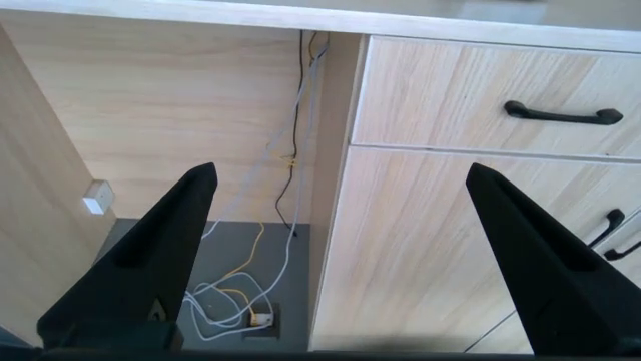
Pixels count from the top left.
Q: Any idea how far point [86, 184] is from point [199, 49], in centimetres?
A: 59
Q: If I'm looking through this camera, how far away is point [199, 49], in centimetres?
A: 77
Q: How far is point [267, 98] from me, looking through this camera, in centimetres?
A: 86
